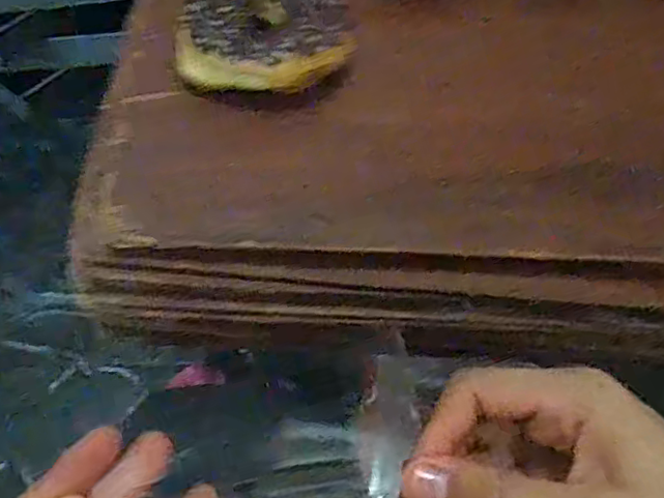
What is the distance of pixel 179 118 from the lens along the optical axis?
14.18 inches

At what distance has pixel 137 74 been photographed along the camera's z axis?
0.379 metres

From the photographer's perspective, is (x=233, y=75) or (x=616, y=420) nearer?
(x=616, y=420)

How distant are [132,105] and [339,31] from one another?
0.126m

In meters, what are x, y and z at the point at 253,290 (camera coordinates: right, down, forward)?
(-0.043, 0.022, 0.340)

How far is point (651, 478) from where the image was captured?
0.222 meters

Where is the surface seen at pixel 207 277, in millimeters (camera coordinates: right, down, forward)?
(-67, 16, 334)

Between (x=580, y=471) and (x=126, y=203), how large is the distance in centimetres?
24.5

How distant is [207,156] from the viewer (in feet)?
1.173

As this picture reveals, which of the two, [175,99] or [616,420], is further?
[175,99]

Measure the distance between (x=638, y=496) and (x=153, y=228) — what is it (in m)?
0.241

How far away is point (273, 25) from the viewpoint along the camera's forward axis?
0.355 meters

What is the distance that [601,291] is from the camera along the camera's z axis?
1.112 ft

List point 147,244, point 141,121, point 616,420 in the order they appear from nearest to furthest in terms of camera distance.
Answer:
point 616,420
point 147,244
point 141,121

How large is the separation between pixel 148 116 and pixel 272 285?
0.402 feet

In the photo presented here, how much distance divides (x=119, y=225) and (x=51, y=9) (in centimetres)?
68.6

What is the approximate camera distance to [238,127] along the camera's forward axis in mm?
367

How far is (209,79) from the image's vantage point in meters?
0.351

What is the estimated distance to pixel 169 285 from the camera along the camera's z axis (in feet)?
1.102

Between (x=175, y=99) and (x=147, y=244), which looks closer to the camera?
(x=147, y=244)

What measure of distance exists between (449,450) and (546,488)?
0.038 metres

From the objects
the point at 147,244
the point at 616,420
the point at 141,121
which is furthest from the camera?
the point at 141,121

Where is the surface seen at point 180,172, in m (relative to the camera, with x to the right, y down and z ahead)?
(-0.085, -0.043, 0.349)
